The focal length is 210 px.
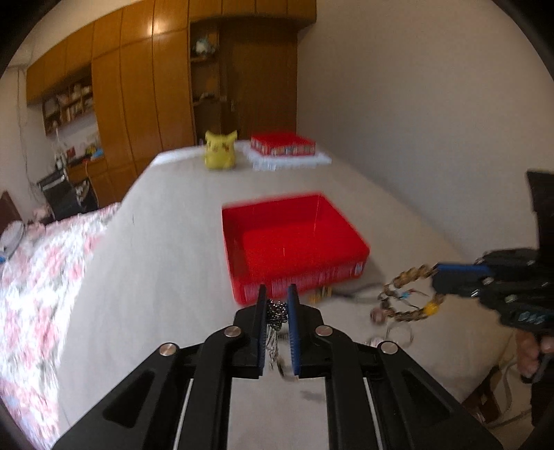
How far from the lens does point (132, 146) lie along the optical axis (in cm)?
174.6

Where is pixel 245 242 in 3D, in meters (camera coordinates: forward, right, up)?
(0.469, -0.070, -0.015)

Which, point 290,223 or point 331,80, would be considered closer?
point 290,223

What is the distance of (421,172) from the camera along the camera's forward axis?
3.289 feet

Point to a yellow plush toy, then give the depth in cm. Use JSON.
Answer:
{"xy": [220, 149], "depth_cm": 74.4}

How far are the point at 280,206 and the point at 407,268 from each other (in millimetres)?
332

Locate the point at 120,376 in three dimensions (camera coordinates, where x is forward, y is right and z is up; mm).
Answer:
(208, -246, -221)

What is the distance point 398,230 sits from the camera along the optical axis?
0.51 m

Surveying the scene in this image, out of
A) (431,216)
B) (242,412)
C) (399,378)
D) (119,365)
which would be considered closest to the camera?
(399,378)

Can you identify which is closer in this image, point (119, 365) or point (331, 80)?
point (119, 365)

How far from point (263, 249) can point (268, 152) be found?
546mm

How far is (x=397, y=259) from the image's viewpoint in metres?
0.42

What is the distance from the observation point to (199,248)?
0.45 m

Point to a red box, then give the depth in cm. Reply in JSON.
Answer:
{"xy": [294, 239], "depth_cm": 47.9}

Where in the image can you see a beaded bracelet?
(408,294)

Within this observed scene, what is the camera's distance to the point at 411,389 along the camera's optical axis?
46 mm

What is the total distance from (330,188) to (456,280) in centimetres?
60.8

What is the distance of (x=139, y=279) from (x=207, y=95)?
2166 millimetres

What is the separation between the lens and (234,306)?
0.34 meters

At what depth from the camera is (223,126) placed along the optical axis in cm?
236.4
